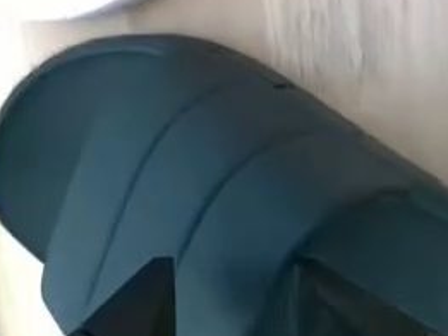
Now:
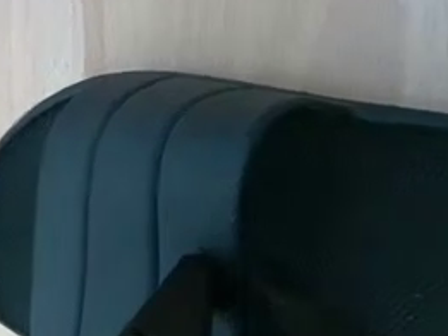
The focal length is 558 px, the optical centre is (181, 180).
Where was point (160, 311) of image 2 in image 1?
on the gripper
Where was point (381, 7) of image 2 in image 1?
out of view
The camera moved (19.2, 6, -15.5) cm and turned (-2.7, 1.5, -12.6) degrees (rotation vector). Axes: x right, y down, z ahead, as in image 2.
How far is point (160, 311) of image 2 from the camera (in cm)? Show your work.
In image 1: it moves with the camera, so can't triangulate
Depth ≈ 8.0 cm
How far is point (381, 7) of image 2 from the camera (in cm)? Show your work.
In image 1: out of view, so can't triangulate
Depth ≈ 17.6 cm
